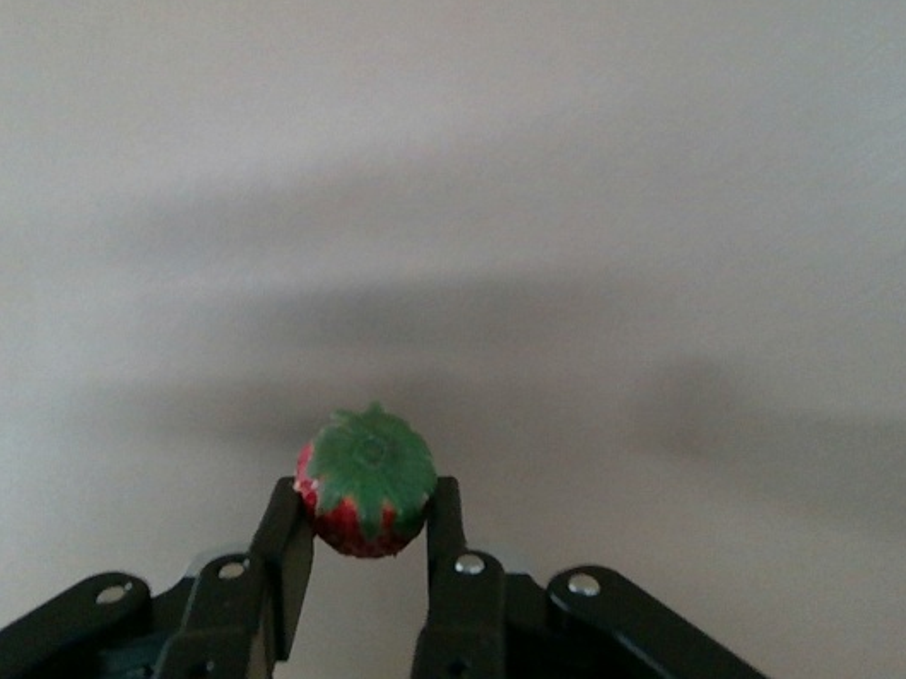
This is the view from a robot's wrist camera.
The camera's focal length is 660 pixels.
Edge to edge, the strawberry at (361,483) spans 3.1 cm.
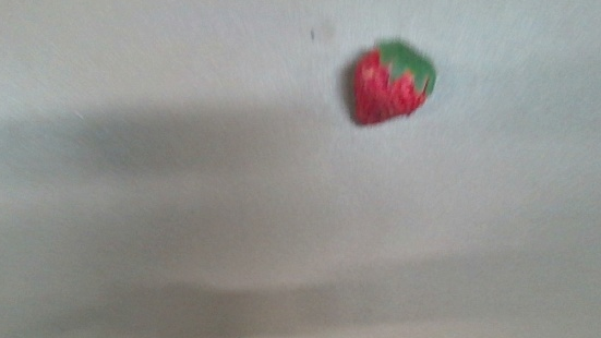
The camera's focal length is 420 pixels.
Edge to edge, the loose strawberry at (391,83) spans 3.4 cm.
